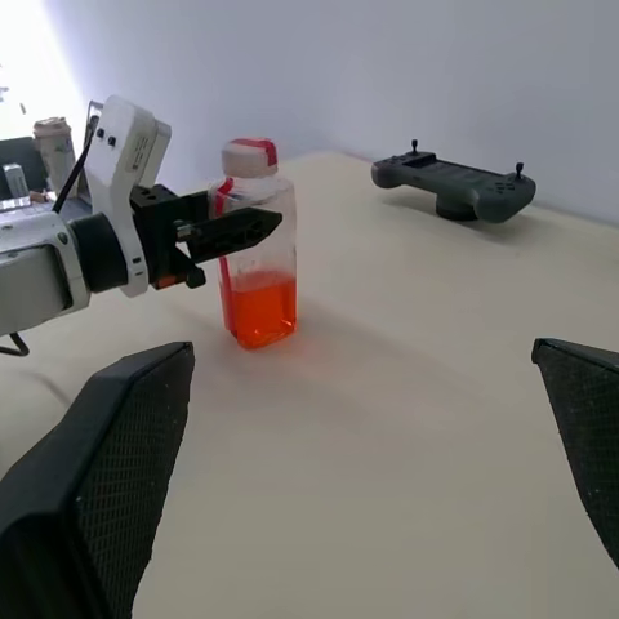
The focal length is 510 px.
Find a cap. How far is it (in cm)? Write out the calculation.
Position in the image: (249, 157)
Edges: (222, 157), (276, 157)
Apparent size = 276 − 222 = 54 px
Physical size ≈ 3.6 cm
Depth = focal length × physical size ÷ apparent size = 510 × 3.6 ÷ 54 = 34.0 cm
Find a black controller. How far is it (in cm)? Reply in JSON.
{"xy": [470, 192], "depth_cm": 55.2}
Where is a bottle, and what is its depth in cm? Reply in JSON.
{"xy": [258, 276], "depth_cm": 37.2}
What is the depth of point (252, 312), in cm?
38.3
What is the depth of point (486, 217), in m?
0.54
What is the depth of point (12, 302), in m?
0.29
